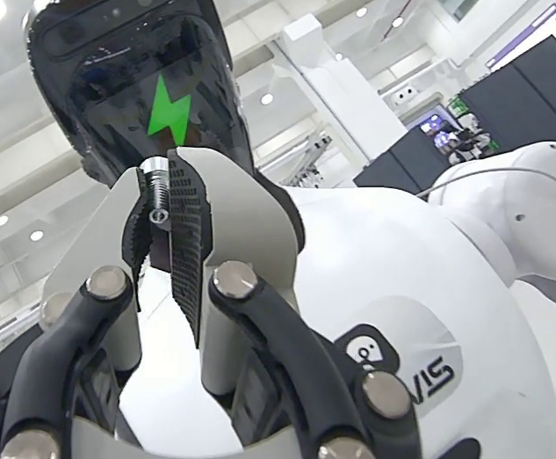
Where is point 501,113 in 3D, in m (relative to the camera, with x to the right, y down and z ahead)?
(1.924, -1.017, 3.925)

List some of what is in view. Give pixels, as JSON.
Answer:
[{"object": "small screw", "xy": [156, 186]}]

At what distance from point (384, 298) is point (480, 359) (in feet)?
0.193

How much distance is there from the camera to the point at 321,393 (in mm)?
73

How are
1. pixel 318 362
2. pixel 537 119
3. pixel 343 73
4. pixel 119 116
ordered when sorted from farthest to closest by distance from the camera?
pixel 343 73 > pixel 537 119 > pixel 119 116 > pixel 318 362

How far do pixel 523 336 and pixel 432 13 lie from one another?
26.041 ft

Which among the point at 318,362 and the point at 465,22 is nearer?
the point at 318,362

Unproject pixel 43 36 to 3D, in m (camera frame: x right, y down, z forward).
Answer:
(-0.159, -0.129, 0.247)

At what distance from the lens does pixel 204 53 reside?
0.312 m

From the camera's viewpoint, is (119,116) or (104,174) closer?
(119,116)

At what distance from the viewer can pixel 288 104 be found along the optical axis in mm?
6224

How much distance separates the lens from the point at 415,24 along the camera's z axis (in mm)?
7035

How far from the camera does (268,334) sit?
0.081 meters

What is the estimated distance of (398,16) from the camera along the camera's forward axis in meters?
6.796

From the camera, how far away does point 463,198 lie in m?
0.398

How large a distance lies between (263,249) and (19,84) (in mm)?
5025

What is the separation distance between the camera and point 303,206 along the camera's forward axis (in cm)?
36.6

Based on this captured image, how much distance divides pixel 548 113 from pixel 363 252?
13.814 ft
